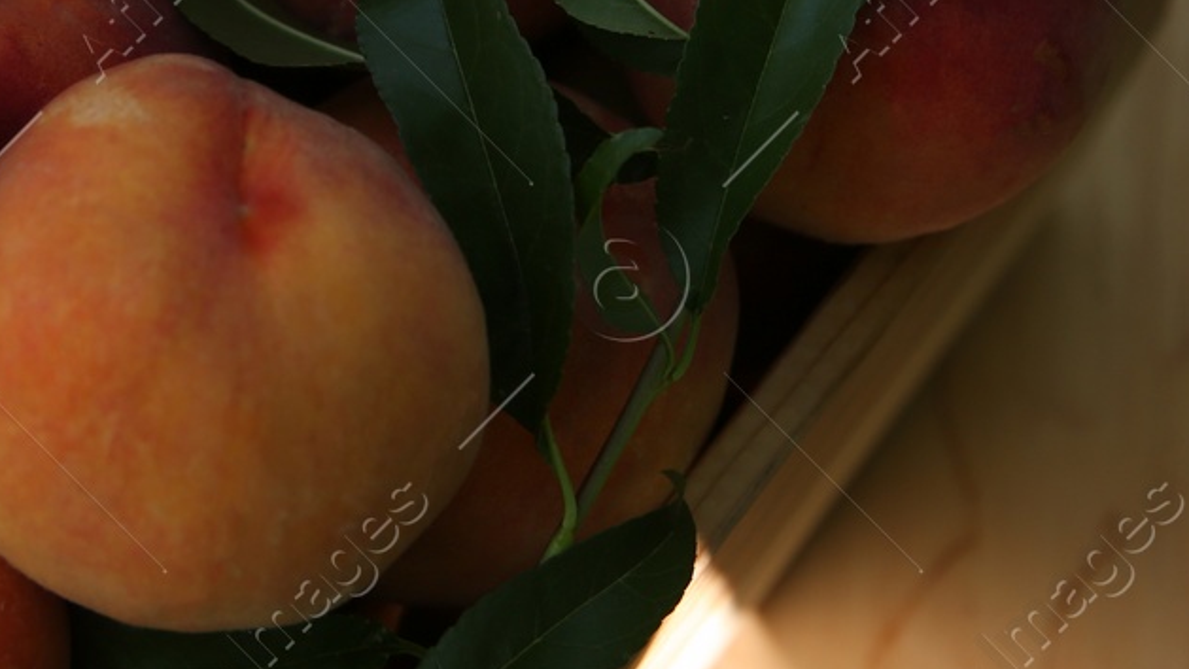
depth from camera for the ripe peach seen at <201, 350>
0.402 m
